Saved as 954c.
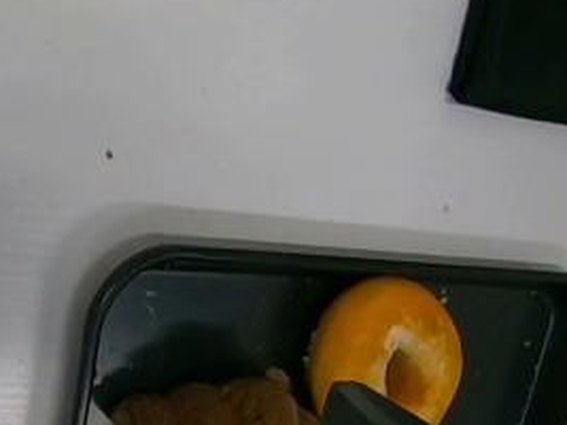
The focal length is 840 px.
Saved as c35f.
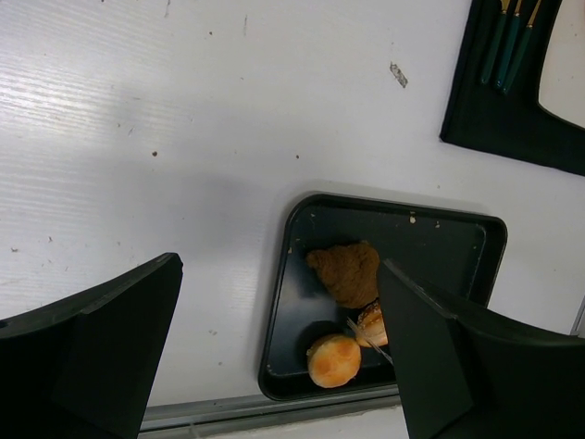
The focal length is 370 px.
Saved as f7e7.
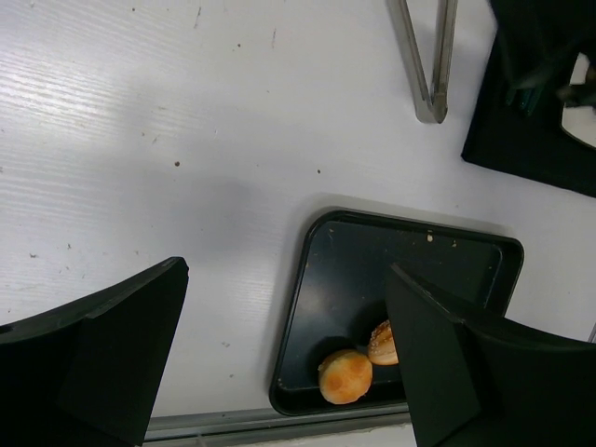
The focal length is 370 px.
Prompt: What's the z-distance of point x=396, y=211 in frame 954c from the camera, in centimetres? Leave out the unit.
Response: 44.3

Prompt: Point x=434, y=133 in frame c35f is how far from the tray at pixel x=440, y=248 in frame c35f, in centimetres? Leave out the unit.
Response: 15.3

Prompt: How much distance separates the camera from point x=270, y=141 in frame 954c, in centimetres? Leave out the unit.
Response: 38.6

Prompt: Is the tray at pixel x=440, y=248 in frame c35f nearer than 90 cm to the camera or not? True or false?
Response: True.

